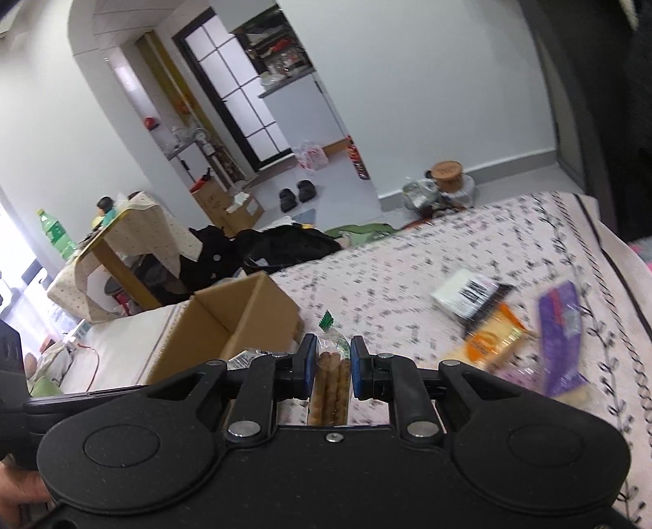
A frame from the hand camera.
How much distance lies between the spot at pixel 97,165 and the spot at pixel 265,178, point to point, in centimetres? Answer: 171.5 centimetres
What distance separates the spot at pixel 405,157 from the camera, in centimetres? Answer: 126.9 centimetres
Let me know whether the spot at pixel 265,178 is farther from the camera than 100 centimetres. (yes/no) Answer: Yes
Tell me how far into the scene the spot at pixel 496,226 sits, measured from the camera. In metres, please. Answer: 0.346 metres
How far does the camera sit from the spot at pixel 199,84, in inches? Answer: 99.7 inches
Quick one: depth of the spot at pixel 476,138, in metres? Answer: 1.132 metres
